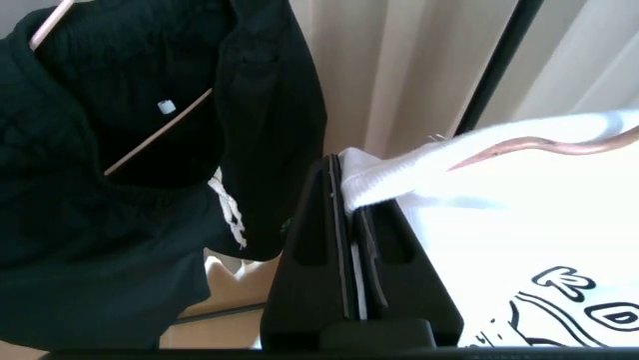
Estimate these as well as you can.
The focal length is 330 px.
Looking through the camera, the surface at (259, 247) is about 0.573 metres away.
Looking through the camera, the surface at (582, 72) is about 0.678 metres away.
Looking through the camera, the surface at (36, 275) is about 0.251 metres away.
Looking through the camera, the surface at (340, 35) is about 0.585 metres away.
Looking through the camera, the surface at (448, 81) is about 0.687 metres away.
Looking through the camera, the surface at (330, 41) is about 0.595 metres away.
